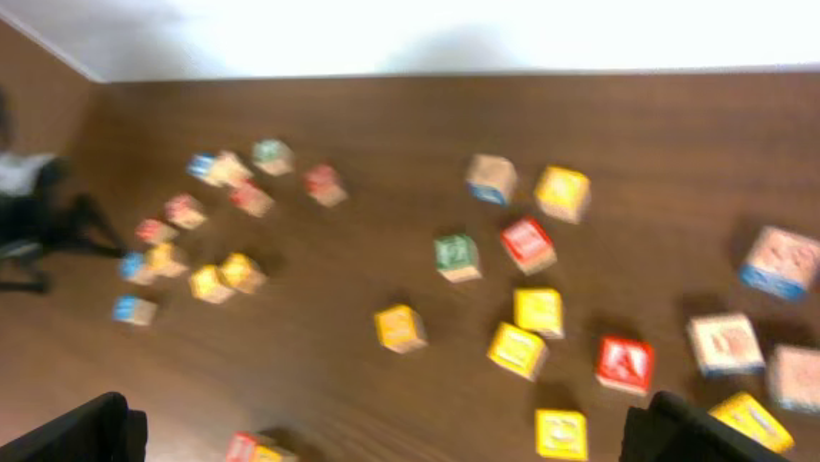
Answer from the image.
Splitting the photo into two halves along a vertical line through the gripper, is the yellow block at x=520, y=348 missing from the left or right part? Left
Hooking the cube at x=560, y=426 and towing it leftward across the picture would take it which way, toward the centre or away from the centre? Toward the centre
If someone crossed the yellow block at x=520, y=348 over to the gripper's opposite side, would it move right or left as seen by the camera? Left
